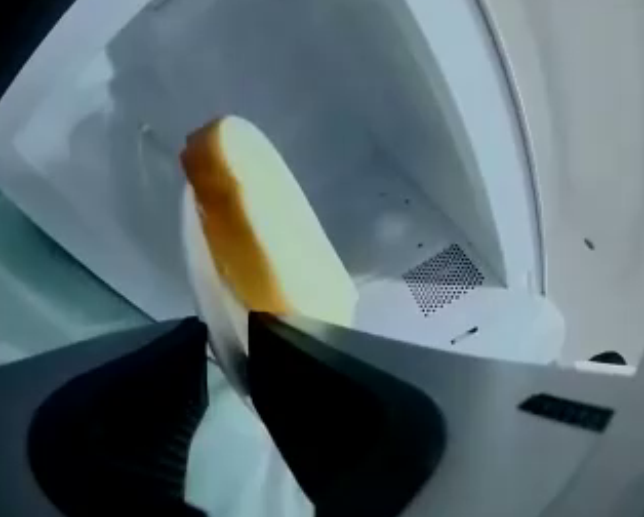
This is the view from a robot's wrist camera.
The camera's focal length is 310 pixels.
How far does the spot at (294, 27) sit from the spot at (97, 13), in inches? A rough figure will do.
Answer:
Roughly 11 inches
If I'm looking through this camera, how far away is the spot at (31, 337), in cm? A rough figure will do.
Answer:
Roughly 12 centimeters
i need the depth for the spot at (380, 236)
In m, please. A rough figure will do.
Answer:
Roughly 0.35 meters
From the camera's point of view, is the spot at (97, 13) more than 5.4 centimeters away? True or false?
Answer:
True
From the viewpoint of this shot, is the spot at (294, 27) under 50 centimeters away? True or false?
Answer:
True
